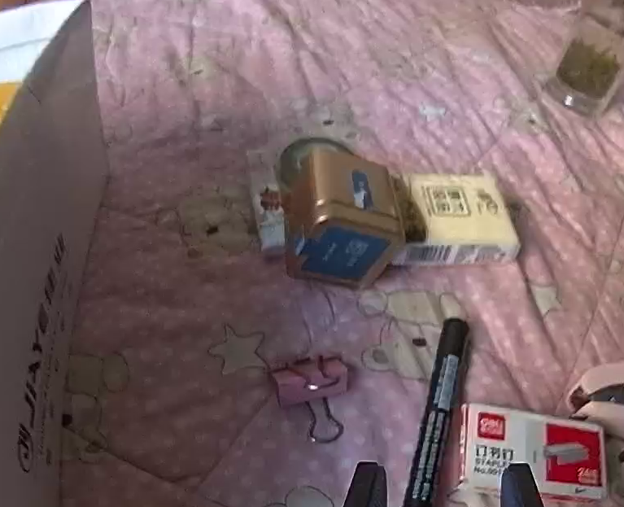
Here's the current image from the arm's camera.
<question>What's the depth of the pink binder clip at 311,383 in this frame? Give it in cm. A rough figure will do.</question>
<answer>21 centimeters.</answer>
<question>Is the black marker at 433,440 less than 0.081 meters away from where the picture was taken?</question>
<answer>No.</answer>
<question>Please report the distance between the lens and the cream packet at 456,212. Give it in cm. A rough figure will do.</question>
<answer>27 centimeters.</answer>
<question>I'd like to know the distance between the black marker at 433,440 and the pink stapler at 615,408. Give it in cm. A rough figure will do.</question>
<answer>10 centimeters.</answer>
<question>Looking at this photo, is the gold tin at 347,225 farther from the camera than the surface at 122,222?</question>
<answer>No.</answer>
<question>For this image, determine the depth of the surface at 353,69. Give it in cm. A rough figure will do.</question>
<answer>42 centimeters.</answer>
